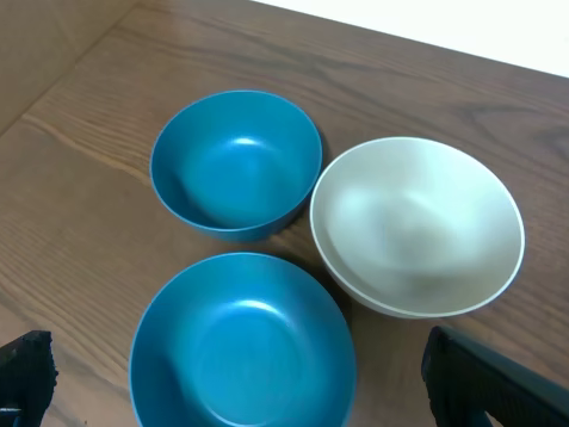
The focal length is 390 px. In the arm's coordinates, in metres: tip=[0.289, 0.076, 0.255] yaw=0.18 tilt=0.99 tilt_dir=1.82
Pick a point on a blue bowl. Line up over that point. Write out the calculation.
Blue bowl: pixel (242, 356)
Where the gripper would land: (259, 411)
Error right in the image ≈ -0.013 m
Error up in the image ≈ 0.044 m
Image right, in the arm's axes = (cos(yaw), sin(yaw)) = (cos(0.18), sin(0.18)) = (0.984, 0.179)
Image up, in the arm's axes = (-sin(yaw), cos(yaw)) = (-0.179, 0.984)
Move = error right × image right + error up × image up = -0.013 × (0.984, 0.179) + 0.044 × (-0.179, 0.984) = (-0.021, 0.041) m
Target = tip + move = (0.289, 0.076) + (-0.021, 0.041) = (0.268, 0.117) m
Length of the move = √((-0.021)² + 0.041²) = 0.046 m
Lined up before the move (within 0.02 m)? 0.046 ≥ 0.02, so no
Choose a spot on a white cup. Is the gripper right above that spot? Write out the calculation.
White cup: pixel (416, 226)
Where the gripper would land: (259, 411)
Error right in the image ≈ 0.162 m
Error up in the image ≈ 0.166 m
Image right, in the arm's axes = (cos(yaw), sin(yaw)) = (cos(0.18), sin(0.18)) = (0.984, 0.179)
Image up, in the arm's axes = (-sin(yaw), cos(yaw)) = (-0.179, 0.984)
Move = error right × image right + error up × image up = 0.162 × (0.984, 0.179) + 0.166 × (-0.179, 0.984) = (0.130, 0.192) m
Target = tip + move = (0.289, 0.076) + (0.130, 0.192) = (0.419, 0.268) m
Length of the move = √(0.130² + 0.192²) = 0.232 m
Lined up (within 0.02 m)? 0.232 ≥ 0.02, so no
